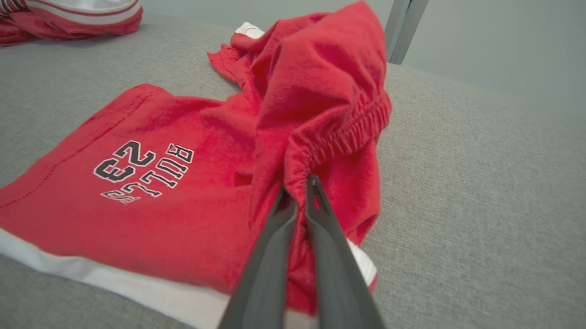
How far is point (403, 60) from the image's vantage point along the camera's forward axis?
0.596 m

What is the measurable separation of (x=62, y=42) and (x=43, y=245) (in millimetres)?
321

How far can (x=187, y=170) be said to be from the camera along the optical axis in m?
0.158

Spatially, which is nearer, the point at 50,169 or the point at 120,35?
the point at 50,169

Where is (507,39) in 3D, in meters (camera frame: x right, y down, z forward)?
(0.483, -0.283, 0.482)

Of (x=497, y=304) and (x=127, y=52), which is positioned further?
(x=127, y=52)

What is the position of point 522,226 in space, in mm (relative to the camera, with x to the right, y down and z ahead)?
(159, 44, 150)

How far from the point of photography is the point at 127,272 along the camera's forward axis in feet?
0.384

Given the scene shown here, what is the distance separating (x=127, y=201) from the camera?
0.134 metres

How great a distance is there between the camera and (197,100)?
0.185 metres

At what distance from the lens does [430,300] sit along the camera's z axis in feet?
0.393

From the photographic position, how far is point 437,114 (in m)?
0.229

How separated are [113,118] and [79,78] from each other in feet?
0.362

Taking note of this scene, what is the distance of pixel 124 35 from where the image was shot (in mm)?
305

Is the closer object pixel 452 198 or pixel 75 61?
pixel 452 198

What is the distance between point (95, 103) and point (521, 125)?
433mm

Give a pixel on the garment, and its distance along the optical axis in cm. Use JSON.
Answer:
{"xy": [321, 105], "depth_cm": 9.8}

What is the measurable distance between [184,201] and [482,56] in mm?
709
